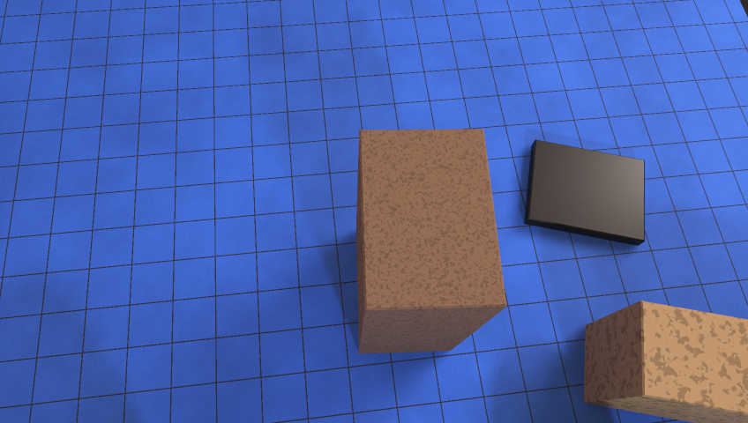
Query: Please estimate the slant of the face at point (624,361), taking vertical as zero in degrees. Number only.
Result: 0
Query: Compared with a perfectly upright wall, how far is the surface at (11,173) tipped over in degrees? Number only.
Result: 90
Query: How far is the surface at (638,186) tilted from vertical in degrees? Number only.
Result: 90
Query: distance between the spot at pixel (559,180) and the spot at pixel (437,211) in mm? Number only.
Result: 171
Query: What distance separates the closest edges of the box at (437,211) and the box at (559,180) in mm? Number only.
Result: 56
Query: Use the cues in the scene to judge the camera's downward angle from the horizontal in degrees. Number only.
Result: 68
